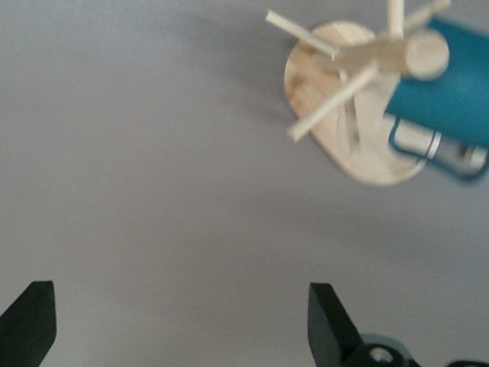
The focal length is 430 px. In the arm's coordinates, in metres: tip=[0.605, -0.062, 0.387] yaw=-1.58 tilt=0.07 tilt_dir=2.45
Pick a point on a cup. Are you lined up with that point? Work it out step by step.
Cup: at (482, 92)
Where the gripper would land: (214, 150)
Gap right in the picture ≈ 0.181 m
Gap up in the picture ≈ 0.077 m
Picture right, in the arm's axes = (cos(yaw), sin(yaw)) = (cos(-1.58), sin(-1.58)) = (-0.009, -1.000)
Picture up, in the arm's axes = (-sin(yaw), cos(yaw)) = (1.000, -0.009)
Move = gap right * picture right + gap up * picture up = 0.181 * (-0.009, -1.000) + 0.077 * (1.000, -0.009) = (0.075, -0.182) m
Target = tip + move = (0.605, -0.062) + (0.075, -0.182) = (0.680, -0.244) m
Distance to move = sqrt(0.075^2 + (-0.182)^2) = 0.197 m
Lined up (within 0.02 m)? 0.197 >= 0.02, so no
